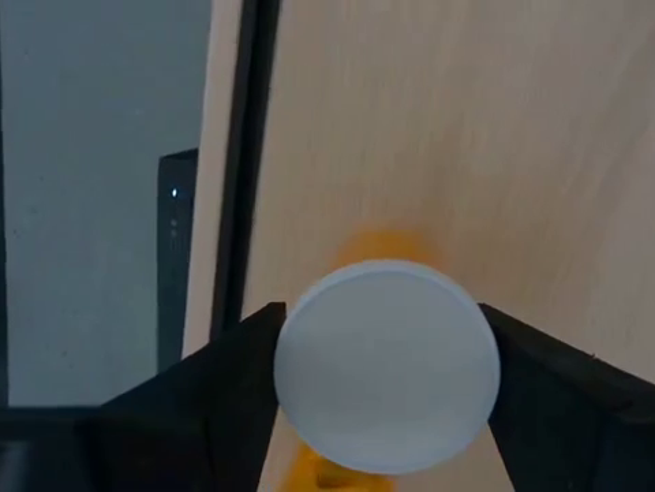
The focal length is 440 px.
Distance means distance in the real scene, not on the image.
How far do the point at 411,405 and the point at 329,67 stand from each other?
112mm

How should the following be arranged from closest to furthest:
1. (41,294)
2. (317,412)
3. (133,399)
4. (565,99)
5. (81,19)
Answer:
(133,399)
(317,412)
(565,99)
(81,19)
(41,294)

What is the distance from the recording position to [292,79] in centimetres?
15.2

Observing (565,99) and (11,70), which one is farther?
(11,70)

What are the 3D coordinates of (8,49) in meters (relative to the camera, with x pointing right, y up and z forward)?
(-0.813, 0.500, 1.154)

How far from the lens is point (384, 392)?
8.3 cm

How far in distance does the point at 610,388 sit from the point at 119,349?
55.20 inches

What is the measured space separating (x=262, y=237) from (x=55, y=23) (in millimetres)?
1274

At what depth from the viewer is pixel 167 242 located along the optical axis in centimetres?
61.5

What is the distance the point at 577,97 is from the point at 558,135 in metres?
0.013

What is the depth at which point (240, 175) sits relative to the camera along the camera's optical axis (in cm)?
16.7

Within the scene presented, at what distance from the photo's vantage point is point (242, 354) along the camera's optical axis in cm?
7.7

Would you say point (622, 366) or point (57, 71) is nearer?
point (622, 366)

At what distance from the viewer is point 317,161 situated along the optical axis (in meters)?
0.156

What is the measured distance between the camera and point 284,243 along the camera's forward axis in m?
0.164

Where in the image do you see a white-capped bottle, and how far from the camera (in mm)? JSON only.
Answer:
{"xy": [389, 368], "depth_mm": 83}

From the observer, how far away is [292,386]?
0.085 meters

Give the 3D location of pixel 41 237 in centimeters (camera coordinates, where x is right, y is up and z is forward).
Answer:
(-79.6, 2.5, 125.3)
